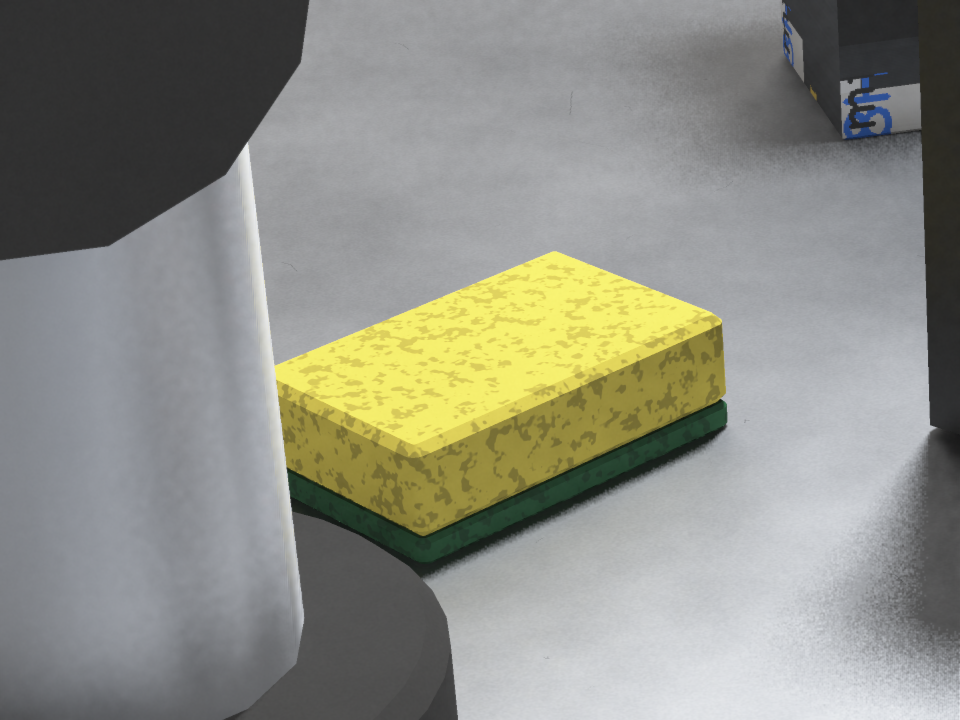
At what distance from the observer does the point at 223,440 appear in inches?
22.22

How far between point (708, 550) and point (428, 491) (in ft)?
0.19

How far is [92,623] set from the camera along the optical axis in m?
0.56

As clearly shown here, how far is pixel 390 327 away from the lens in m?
0.74

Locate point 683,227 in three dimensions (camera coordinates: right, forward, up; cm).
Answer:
(5.0, 84.6, 3.3)

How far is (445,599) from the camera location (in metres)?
0.68

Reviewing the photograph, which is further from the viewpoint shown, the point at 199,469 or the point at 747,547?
the point at 747,547

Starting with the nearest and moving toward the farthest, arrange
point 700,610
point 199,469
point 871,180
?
point 199,469 < point 700,610 < point 871,180

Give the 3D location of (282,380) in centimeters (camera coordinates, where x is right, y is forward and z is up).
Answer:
(-4.2, 72.1, -0.4)

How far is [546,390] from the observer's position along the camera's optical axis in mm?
707

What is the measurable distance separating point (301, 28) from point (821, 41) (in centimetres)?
40.4

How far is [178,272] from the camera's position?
0.55 meters

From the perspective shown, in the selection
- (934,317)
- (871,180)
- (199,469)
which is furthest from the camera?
(871,180)

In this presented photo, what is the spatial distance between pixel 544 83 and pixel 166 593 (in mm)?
402

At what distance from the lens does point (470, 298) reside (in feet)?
2.46

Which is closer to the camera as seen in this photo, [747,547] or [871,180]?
[747,547]

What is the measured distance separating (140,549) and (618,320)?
0.650ft

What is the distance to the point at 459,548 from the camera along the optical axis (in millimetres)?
701

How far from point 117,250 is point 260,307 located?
0.140 ft

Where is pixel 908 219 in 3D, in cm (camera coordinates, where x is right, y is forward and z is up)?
(10.5, 83.9, 3.4)

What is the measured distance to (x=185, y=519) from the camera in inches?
22.17

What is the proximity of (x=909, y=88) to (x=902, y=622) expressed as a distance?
0.839 ft
